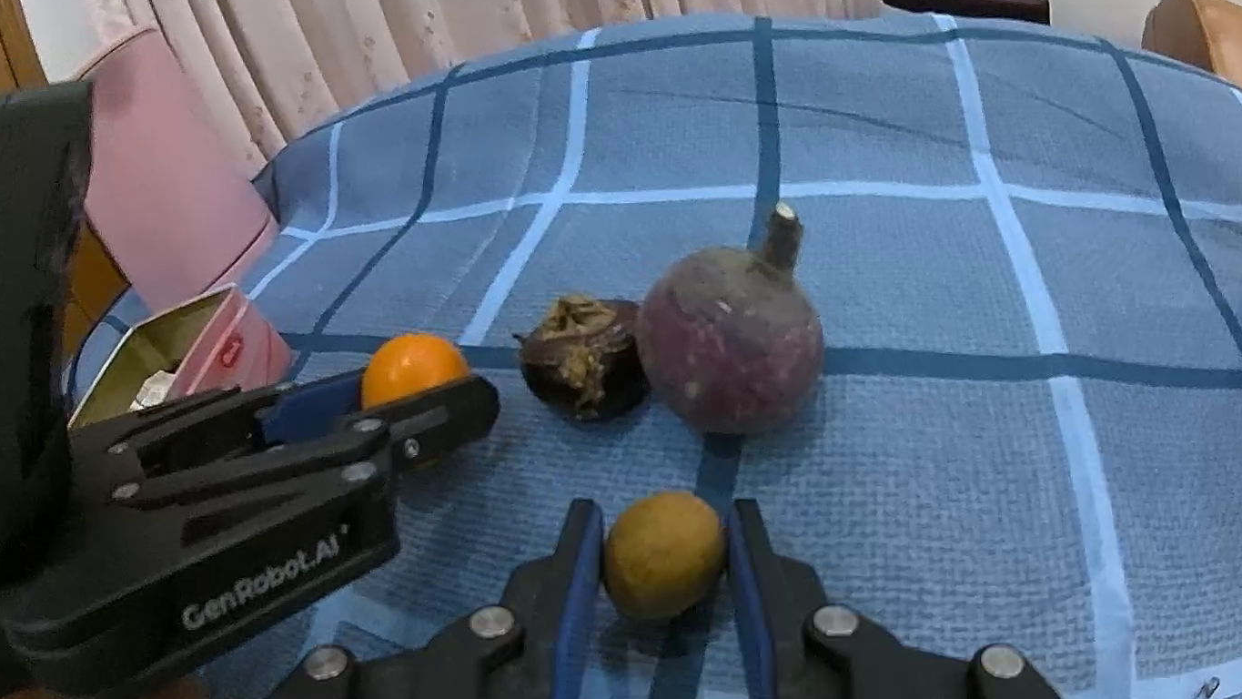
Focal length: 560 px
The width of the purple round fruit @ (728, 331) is 5 cm.
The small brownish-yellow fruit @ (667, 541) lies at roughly 11 cm from the camera.
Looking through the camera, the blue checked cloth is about 13 cm away.
